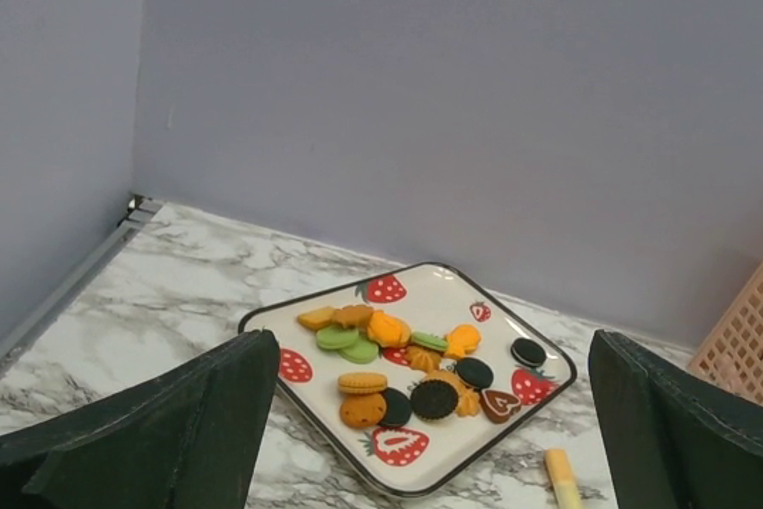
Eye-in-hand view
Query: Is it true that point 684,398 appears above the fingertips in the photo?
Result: No.
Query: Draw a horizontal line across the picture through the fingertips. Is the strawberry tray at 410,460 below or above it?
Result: Below.
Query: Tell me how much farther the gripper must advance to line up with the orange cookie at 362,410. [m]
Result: 0.154 meters.
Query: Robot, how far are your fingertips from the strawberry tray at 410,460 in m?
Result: 0.392 meters.
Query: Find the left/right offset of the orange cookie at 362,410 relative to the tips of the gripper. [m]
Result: 0.081 meters to the left.
